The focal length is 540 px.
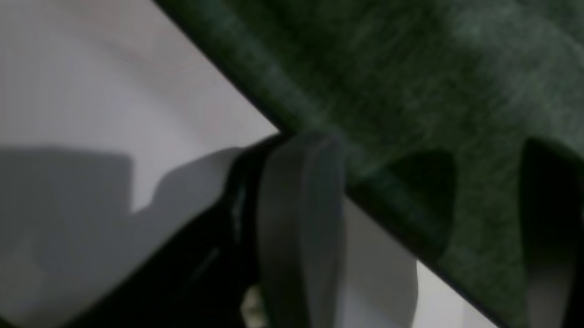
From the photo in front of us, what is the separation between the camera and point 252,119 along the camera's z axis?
142mm

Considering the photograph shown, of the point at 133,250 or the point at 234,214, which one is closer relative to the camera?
the point at 234,214

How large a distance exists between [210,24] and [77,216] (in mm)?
55

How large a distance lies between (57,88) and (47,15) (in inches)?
0.63

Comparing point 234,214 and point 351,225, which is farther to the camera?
point 351,225

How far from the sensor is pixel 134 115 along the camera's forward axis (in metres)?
0.14

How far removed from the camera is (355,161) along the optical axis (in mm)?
142

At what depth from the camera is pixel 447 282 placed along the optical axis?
5.72 inches

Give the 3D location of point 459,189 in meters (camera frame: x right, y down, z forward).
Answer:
(0.045, 0.007, 0.140)

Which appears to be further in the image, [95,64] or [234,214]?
[95,64]

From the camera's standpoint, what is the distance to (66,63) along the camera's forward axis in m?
0.14

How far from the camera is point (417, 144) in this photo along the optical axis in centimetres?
13.9

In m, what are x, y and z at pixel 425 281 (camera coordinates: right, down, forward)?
(0.037, 0.033, 0.145)

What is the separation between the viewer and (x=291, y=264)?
84 millimetres

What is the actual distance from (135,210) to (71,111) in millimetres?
26

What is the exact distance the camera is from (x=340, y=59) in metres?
0.14

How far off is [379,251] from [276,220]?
68 mm

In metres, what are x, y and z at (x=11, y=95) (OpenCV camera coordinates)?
(-0.060, -0.014, 0.139)

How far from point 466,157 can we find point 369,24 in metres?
0.04

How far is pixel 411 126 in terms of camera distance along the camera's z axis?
0.14 m
